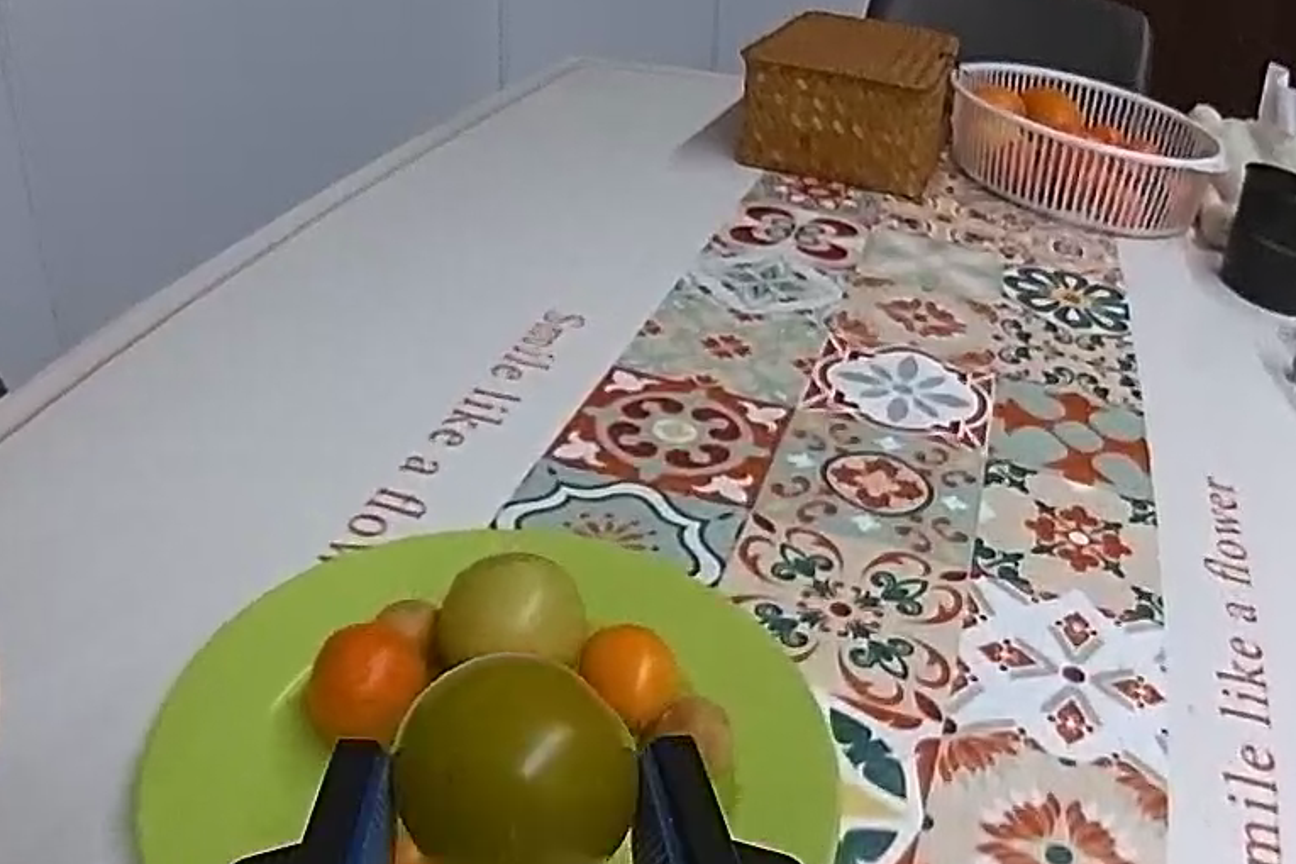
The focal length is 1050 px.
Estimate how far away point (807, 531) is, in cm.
44.0
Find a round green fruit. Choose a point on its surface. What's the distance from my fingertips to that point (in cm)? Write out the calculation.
Where the fingertips would meet: at (522, 775), depth ≈ 12.9 cm
Round green fruit: at (512, 769), depth ≈ 11.3 cm
Forward = object depth − fingertip depth = 11.3 − 12.9 = -1.6 cm
Right of the fingertips ≈ -0.1 cm
Down from the fingertips ≈ -0.5 cm
Distance = √(forward² + right² + down²) = √((-1.6)² + (-0.1)² + (-0.5)²) = 1.7 cm
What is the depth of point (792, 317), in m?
0.601
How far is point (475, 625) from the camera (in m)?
0.338
